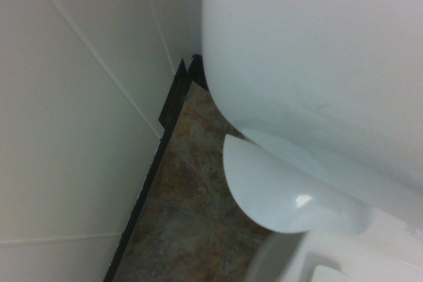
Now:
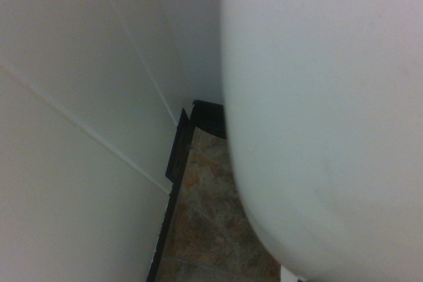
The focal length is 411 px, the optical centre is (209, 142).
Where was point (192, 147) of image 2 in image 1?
[187, 100]
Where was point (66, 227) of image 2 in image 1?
[67, 137]
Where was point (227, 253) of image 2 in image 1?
[207, 202]
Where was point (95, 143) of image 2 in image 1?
[99, 68]
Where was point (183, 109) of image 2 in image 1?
[182, 59]
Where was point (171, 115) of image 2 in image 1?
[170, 61]
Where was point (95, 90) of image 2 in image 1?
[104, 18]
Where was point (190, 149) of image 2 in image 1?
[185, 101]
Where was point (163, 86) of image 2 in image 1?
[166, 32]
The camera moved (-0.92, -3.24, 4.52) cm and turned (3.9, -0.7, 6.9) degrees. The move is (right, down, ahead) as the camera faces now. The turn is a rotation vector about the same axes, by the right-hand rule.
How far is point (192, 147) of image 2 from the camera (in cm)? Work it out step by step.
In image 1: (187, 100)
Lens distortion: small
With the camera's turn undone = (187, 100) rotated by (-3.9, 0.7, -6.9) degrees = (189, 131)
Parallax in y = 131 - 147 = -16 px
Pixels from centre = 131 - 142 = -11 px
Depth = (focal length * move down - pixels from centre * move ahead) / parallax = (411 * (-3.24) - (-11) * 4.52) / (-16) = (-1331.64 - (-49.72)) / (-16) = -1281.92 / (-16) = 80.1 cm
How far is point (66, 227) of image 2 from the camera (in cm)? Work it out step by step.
In image 1: (67, 137)
Lens distortion: small
With the camera's turn undone = (67, 137) rotated by (-3.9, 0.7, -6.9) degrees = (74, 182)
Parallax in y = 182 - 227 = -45 px
Pixels from centre = 182 - 142 = 40 px
Depth = (focal length * move down - pixels from centre * move ahead) / parallax = (411 * (-3.24) - 40 * 4.52) / (-45) = (-1331.64 - 180.8) / (-45) = -1512.44 / (-45) = 33.6 cm
